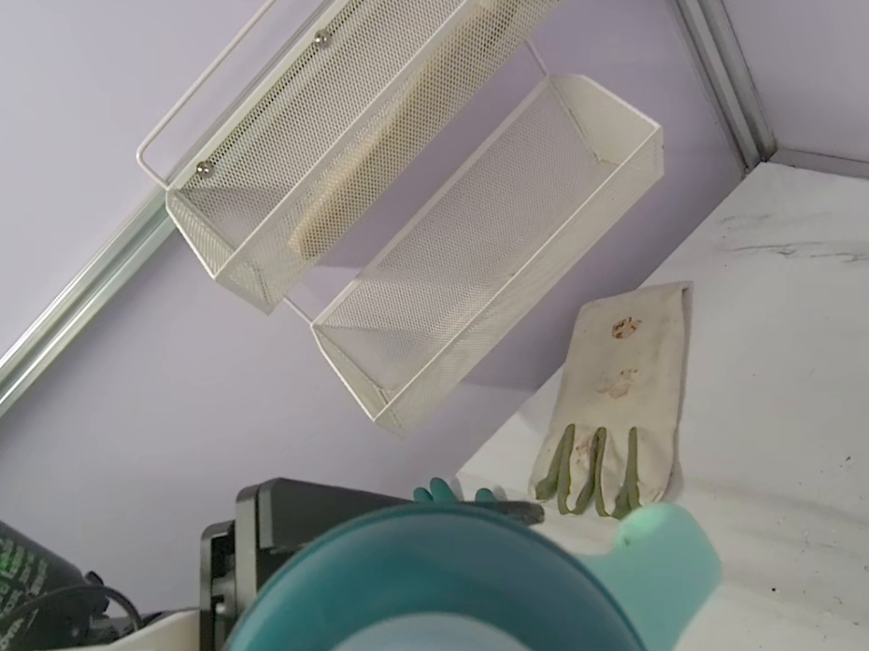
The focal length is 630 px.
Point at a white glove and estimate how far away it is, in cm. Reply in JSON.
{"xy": [605, 458], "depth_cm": 58.2}
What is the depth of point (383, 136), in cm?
44.3
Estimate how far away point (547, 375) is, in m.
0.749
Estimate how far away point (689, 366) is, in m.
0.588
